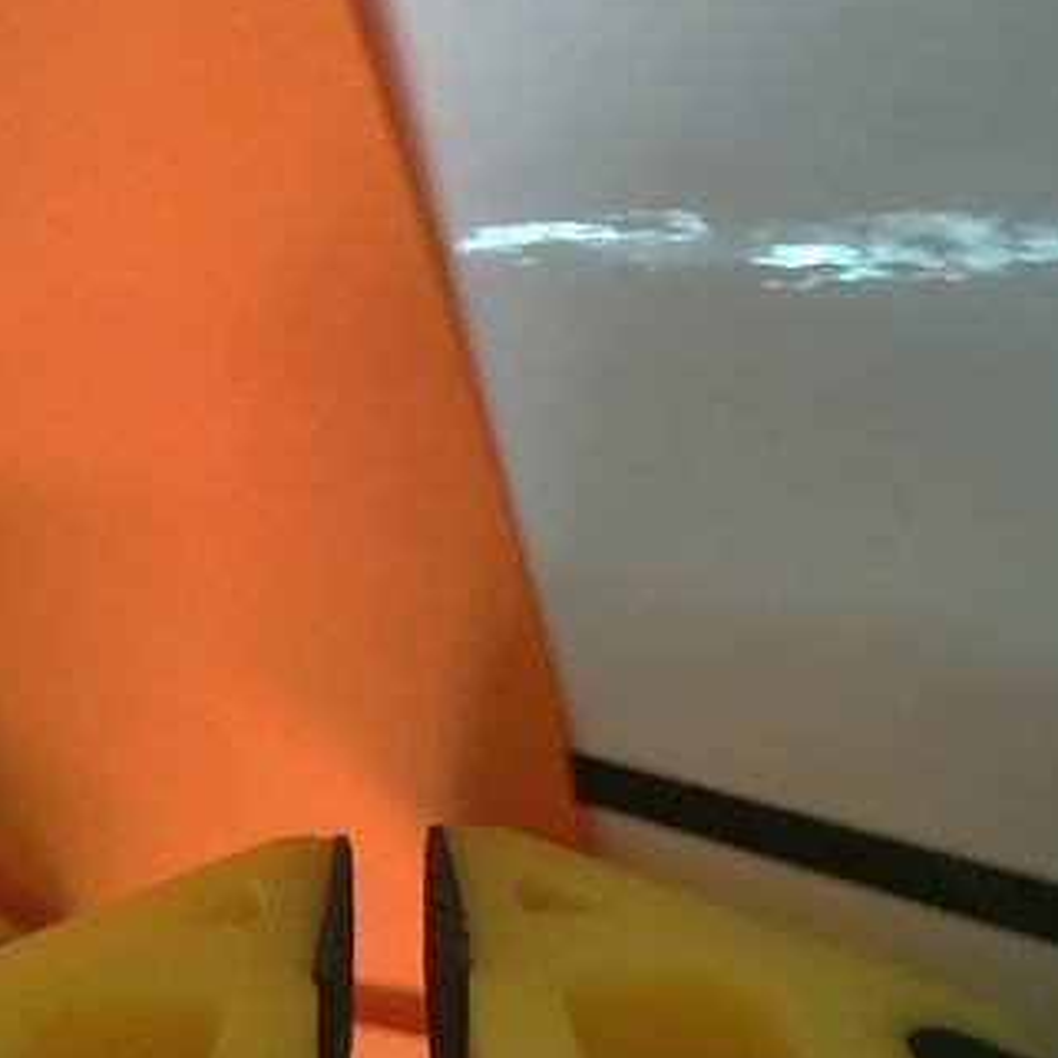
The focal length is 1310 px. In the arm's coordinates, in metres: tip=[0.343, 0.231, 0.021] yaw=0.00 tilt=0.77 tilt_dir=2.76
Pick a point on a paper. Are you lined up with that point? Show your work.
Paper: pixel (133, 371)
Spot straight below the gripper: (475, 845)
Error right in the image ≈ -0.036 m
Error up in the image ≈ 0.034 m
Image right, in the arm's axes = (cos(yaw), sin(yaw)) = (cos(0.00), sin(0.00)) = (1.000, 0.000)
Image up, in the arm's axes = (-sin(yaw), cos(yaw)) = (0.000, 1.000)
Move = error right · image right + error up · image up = -0.036 · (1.000, 0.000) + 0.034 · (0.000, 1.000) = (-0.036, 0.034) m
Goal = tip + move = (0.343, 0.231) + (-0.036, 0.034) = (0.307, 0.265) m
Length of the move = √((-0.036)² + 0.034²) = 0.050 m
Lined up (within 0.02 m)? 0.050 ≥ 0.02, so no
